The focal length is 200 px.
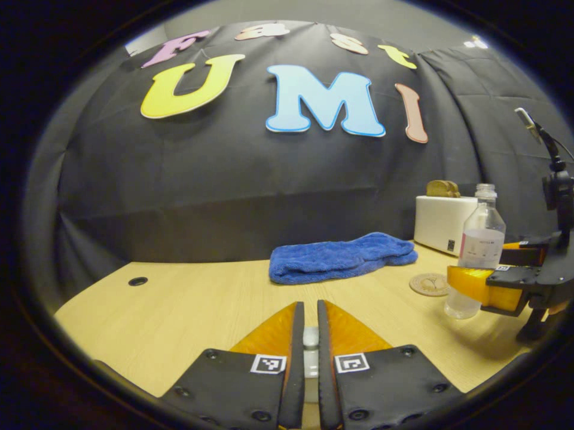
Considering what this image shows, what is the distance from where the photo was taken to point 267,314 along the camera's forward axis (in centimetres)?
25.7

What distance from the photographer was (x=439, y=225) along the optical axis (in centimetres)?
39.4

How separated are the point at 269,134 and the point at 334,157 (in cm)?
19.0

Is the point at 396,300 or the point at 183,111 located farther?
the point at 183,111

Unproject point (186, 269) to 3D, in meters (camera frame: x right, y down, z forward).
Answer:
(-0.274, 0.162, 0.446)

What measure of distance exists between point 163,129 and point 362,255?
0.669 m

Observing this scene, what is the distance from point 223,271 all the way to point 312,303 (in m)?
0.258

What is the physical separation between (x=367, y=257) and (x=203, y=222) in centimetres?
42.3

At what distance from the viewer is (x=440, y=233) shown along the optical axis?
1.279 feet

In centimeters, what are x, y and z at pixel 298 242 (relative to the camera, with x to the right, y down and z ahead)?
(3.1, 8.5, 51.7)

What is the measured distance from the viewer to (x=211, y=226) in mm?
482

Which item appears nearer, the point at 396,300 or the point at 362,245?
the point at 396,300

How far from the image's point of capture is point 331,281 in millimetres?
361

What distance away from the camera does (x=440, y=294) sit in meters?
0.217

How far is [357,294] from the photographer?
292mm

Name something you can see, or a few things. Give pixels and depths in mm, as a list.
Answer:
- blue towel (340,257): 413 mm
- round coaster (430,284): 257 mm

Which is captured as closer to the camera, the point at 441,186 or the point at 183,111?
the point at 441,186

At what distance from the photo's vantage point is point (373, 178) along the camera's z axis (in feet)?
1.683
